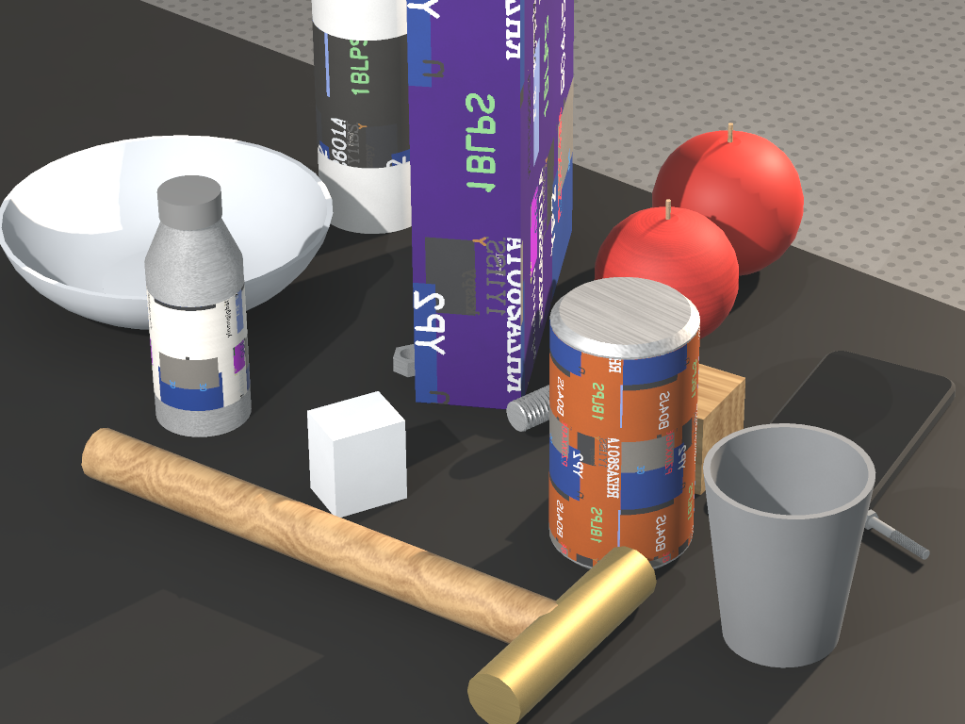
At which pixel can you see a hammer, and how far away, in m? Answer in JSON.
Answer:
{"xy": [397, 570], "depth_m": 1.368}

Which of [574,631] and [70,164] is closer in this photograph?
[574,631]

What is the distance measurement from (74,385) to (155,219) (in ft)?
0.50

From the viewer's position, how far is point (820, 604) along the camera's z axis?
1321 mm

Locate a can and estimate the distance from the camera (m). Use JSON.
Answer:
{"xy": [623, 419], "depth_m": 1.351}

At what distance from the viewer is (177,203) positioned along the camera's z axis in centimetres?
144.3

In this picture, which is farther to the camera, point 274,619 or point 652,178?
point 652,178

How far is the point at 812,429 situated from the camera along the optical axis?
1.34 m

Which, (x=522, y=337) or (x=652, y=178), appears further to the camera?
(x=652, y=178)

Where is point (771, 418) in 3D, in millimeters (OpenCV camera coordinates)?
(141, 27, 1509)

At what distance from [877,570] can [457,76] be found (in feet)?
0.97

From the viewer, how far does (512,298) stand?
1.48 m

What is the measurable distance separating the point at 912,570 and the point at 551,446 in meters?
0.17

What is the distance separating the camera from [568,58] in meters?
1.59

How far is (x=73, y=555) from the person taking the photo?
1416 mm

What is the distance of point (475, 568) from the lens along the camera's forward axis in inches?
55.29

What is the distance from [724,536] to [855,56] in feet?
6.79

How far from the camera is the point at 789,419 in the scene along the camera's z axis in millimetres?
1493

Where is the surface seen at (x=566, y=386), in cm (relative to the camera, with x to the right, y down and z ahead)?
(3.7, 1.1, 135.6)
